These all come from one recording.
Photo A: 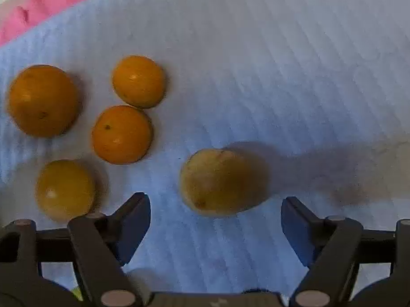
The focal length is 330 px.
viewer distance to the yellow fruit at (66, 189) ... 0.20 metres
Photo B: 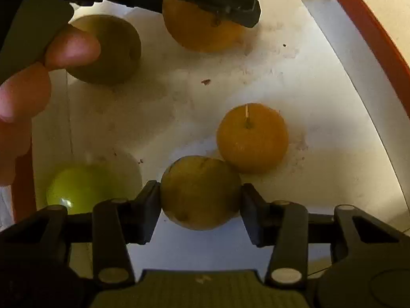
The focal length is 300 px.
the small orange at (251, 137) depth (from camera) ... 0.16 metres
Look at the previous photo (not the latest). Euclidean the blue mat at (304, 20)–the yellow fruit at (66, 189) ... 0.22 metres
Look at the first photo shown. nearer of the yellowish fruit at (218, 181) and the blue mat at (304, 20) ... the yellowish fruit
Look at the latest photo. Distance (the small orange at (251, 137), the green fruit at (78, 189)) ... 0.10 metres
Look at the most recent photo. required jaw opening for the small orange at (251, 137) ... 0.04 metres
